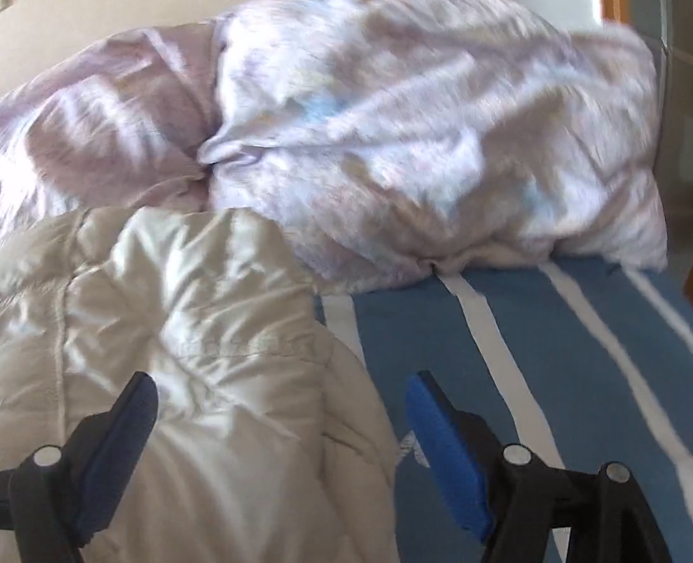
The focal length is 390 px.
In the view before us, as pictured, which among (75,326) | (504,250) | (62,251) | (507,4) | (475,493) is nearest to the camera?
(475,493)

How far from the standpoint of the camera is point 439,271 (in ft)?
1.366

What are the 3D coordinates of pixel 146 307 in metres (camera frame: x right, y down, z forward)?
(-0.107, 0.014, 0.189)

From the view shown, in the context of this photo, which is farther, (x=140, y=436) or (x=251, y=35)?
(x=251, y=35)

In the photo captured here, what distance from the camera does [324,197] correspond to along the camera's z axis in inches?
13.85

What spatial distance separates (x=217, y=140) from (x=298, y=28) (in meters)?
0.144

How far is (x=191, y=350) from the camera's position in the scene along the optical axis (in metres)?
0.179

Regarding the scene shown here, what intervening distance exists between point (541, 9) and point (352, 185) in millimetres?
400

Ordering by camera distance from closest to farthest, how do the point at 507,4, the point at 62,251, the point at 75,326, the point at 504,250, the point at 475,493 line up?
1. the point at 475,493
2. the point at 75,326
3. the point at 62,251
4. the point at 507,4
5. the point at 504,250

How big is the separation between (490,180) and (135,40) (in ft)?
1.332

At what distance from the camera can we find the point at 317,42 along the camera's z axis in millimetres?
310

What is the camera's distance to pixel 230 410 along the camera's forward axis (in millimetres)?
167

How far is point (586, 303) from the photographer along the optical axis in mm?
374

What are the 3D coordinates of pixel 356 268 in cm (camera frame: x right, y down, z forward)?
(1.0, -1.3, 38.0)

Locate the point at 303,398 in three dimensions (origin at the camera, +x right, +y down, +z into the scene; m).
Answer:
(-0.020, 0.056, 0.182)

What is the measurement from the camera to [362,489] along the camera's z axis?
0.160 meters

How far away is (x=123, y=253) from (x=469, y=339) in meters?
0.290

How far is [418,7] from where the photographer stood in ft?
0.987

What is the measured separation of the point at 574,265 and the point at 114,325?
0.484m

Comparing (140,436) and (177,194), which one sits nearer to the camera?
(140,436)

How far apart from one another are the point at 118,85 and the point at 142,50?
0.050 meters

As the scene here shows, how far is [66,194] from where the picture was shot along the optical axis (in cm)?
31.7

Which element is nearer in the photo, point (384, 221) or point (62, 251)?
point (62, 251)
